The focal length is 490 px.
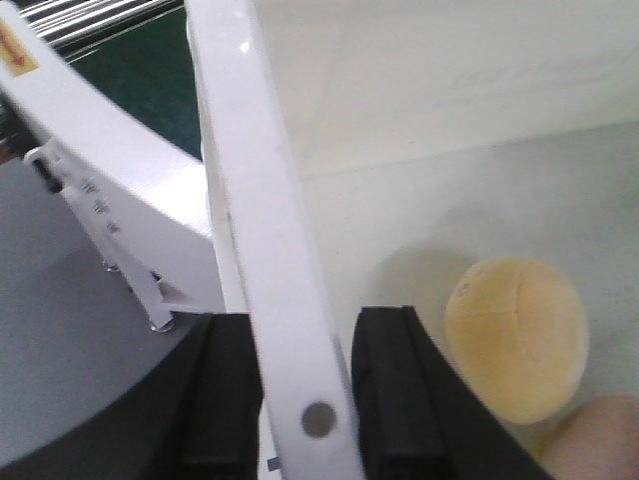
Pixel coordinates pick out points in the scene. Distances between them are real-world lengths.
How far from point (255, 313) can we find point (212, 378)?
13mm

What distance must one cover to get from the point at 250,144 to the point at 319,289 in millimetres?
33

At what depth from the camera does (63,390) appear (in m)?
1.007

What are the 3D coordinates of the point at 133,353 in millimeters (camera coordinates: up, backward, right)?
(-290, -1052, -373)

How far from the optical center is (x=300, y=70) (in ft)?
0.725

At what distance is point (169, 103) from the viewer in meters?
0.517

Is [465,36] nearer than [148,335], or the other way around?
[465,36]

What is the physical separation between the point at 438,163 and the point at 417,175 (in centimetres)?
2.0

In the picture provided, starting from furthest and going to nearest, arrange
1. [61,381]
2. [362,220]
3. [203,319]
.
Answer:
[61,381] → [362,220] → [203,319]

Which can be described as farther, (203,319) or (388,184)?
(388,184)

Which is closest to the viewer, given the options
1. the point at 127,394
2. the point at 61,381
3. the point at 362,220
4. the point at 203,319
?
the point at 127,394

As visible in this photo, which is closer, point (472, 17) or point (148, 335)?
point (472, 17)

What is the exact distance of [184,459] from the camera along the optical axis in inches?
2.73

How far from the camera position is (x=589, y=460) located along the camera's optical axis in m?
0.235

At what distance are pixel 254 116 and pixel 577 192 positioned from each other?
13.75 inches

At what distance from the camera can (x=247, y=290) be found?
88 millimetres

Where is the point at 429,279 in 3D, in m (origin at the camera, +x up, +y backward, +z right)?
(-0.042, -0.332, 0.082)

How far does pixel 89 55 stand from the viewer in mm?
540

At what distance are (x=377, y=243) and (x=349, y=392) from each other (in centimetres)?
26.1

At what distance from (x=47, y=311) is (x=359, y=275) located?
3.139 feet

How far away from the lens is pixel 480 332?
25.6 centimetres

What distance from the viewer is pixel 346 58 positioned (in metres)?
0.222

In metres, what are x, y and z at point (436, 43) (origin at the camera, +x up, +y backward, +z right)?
(0.081, -0.230, 0.060)
